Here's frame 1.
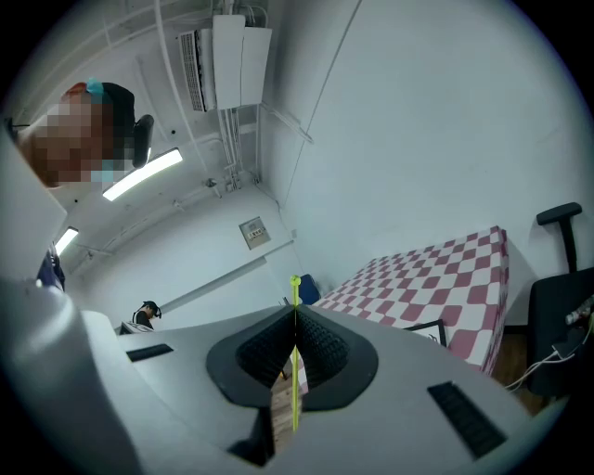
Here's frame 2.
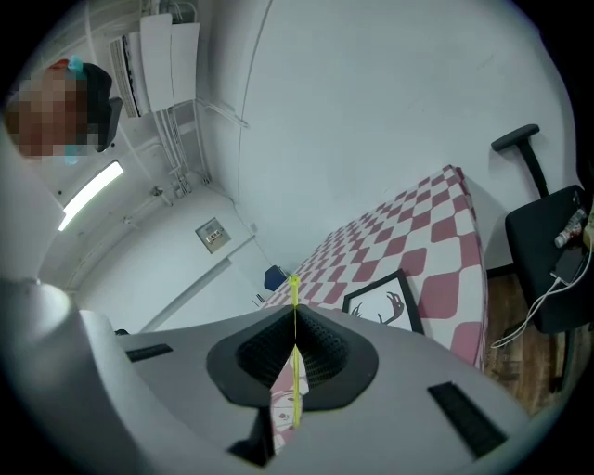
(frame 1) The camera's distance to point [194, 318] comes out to 2.06 m.
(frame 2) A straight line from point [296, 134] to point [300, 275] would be 0.95 m long.
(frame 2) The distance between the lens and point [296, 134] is 0.84 m.
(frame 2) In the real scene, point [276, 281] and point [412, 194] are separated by 1.95 m, point to point.
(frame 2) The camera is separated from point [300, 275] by 0.85 m.
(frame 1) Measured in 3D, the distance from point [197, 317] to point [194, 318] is 0.06 m.
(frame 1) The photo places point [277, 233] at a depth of 2.86 m.
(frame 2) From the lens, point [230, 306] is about 2.21 m away.
